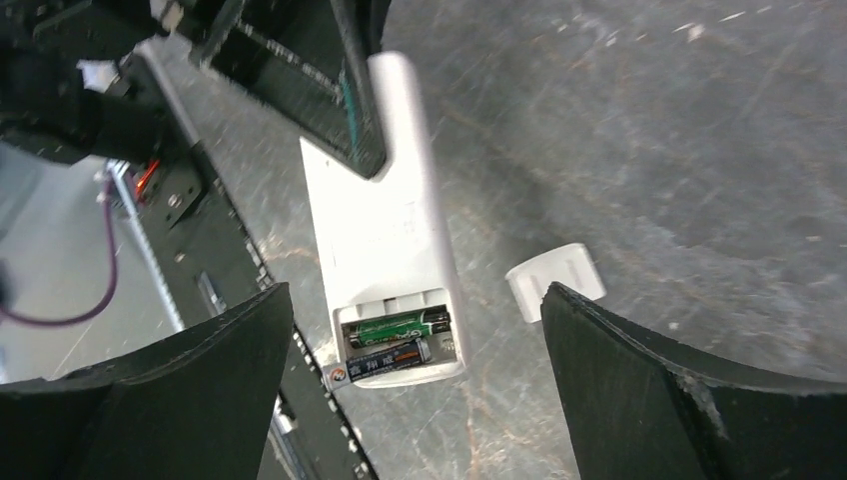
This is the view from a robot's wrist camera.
Sideways distance, fingertips to the remote located at column 384, row 251?
Answer: left 0.5 inches
teleop check: sideways distance from claw to the batteries located at column 398, row 327?
Answer: left 0.3 inches
What forward advance puts the fingertips level with the remote located at column 384, row 251?
(A) 0.9 inches
(B) 1.5 inches
Answer: (A) 0.9 inches
